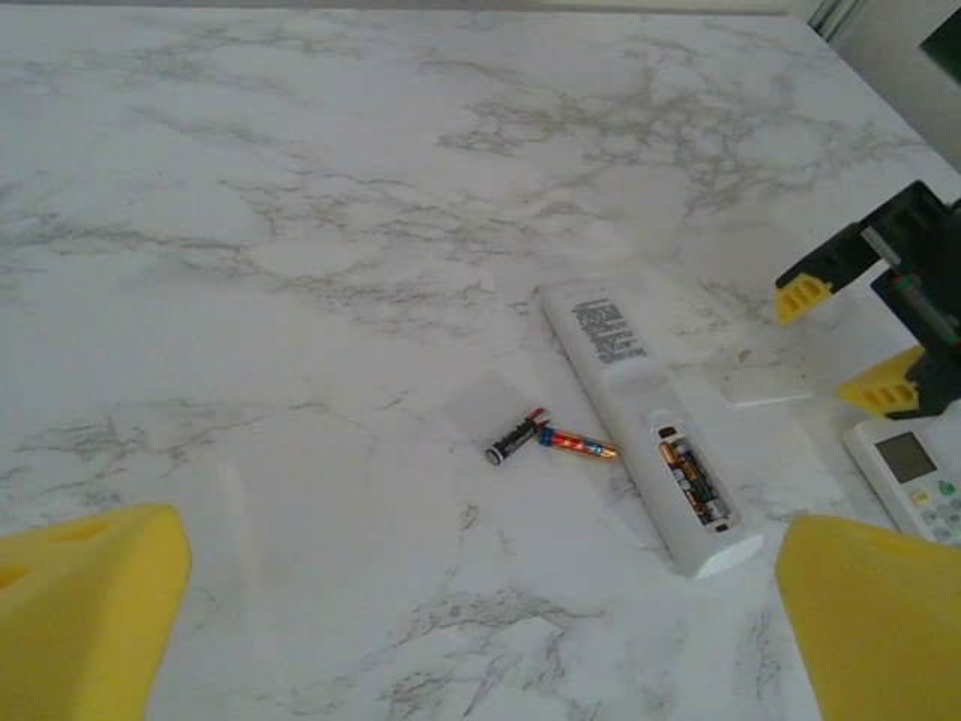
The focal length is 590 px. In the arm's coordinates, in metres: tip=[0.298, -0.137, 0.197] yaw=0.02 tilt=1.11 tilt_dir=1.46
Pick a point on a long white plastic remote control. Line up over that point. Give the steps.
Long white plastic remote control: at (679, 479)
Where the gripper would land: (372, 661)
Offset right in the picture ≈ 0.148 m
Offset up in the picture ≈ 0.089 m
Picture right, in the arm's axes = (cos(yaw), sin(yaw)) = (cos(0.02), sin(0.02)) = (1.000, 0.020)
Picture up, in the arm's axes = (-sin(yaw), cos(yaw)) = (-0.020, 1.000)
Move = offset right × picture right + offset up × picture up = 0.148 × (1.000, 0.020) + 0.089 × (-0.020, 1.000) = (0.146, 0.092) m
Target = tip + move = (0.298, -0.137) + (0.146, 0.092) = (0.444, -0.045) m
Distance to move = √(0.146² + 0.092²) = 0.173 m
Lined up before moving (within 0.02 m)? 0.173 ≥ 0.02, so no
